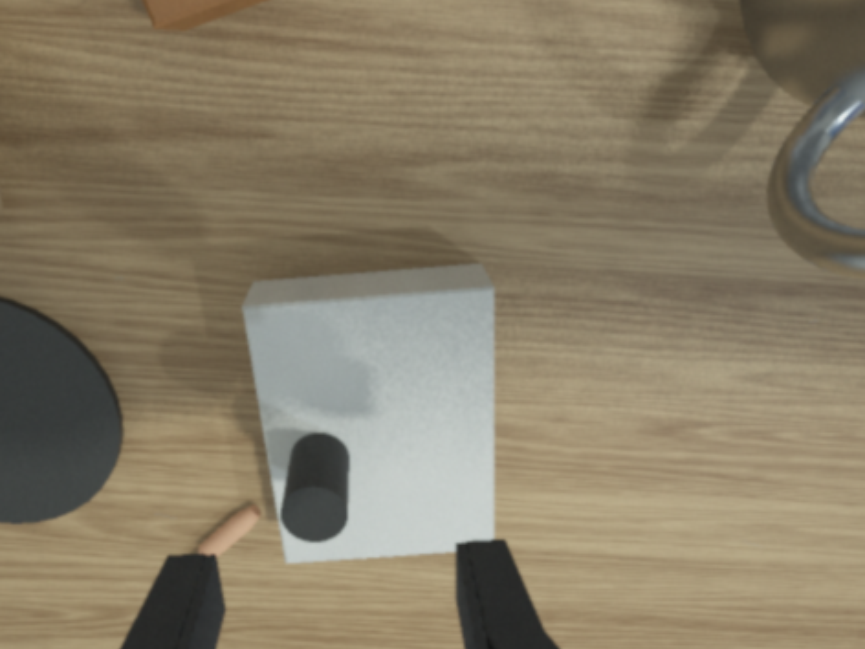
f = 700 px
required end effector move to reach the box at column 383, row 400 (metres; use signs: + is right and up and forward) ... [+0.012, +0.006, +0.074]
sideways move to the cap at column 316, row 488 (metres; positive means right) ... -0.007
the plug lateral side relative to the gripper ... left
